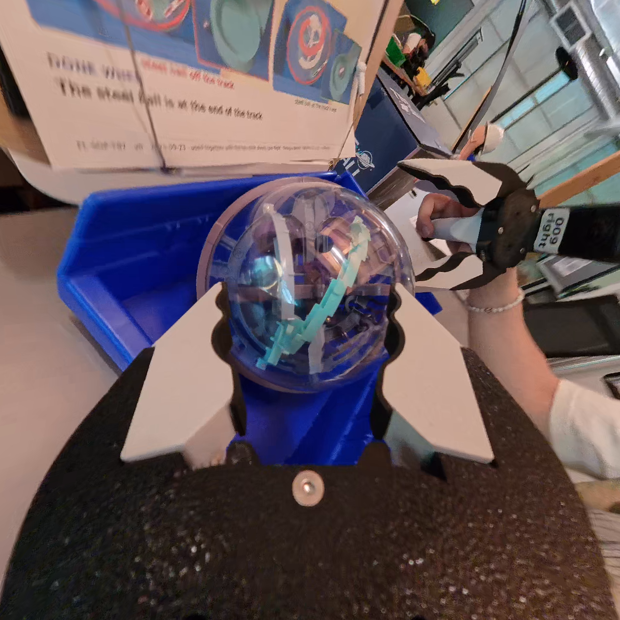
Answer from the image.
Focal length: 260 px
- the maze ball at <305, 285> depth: 137 millimetres.
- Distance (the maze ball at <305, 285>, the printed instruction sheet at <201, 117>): 111 millimetres.
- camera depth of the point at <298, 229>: 141 millimetres.
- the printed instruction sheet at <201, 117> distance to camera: 145 millimetres.
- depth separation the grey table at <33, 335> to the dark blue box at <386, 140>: 217 millimetres.
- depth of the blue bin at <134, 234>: 145 millimetres.
